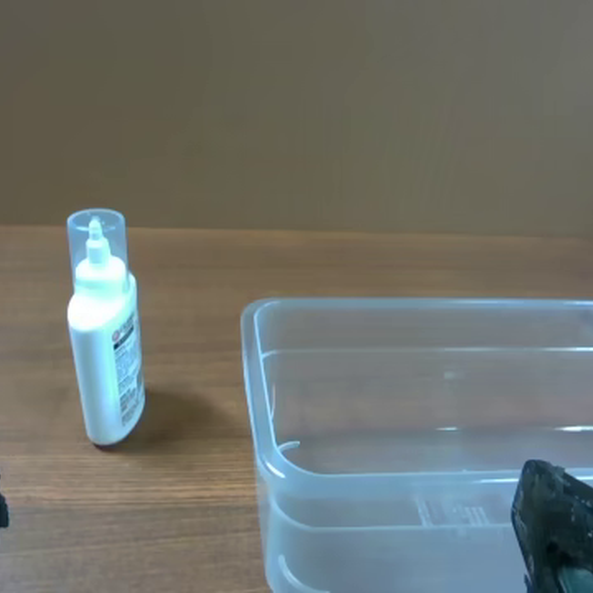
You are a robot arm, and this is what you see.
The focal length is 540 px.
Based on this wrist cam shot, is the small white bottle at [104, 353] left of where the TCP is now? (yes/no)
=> yes
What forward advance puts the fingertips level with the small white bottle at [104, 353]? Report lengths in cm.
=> 17.7 centimeters
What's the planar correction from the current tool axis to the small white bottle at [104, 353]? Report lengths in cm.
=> left by 8.6 centimeters, down by 8.3 centimeters
